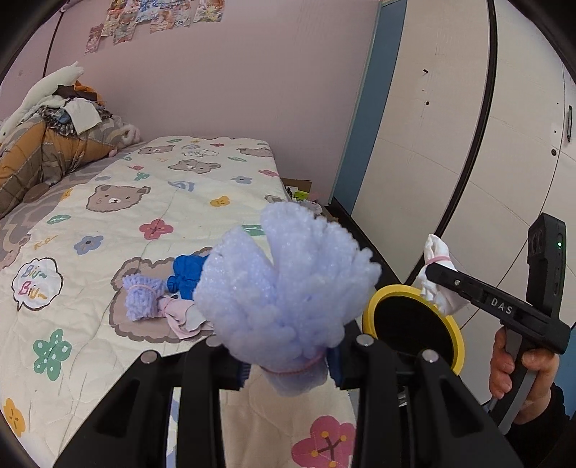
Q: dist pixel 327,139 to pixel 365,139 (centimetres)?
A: Estimated: 35.3 centimetres.
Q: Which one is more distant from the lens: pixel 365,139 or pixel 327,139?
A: The farther one is pixel 327,139.
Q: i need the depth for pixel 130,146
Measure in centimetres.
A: 113.0 centimetres.
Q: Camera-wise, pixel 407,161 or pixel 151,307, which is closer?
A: Pixel 151,307 is nearer the lens.
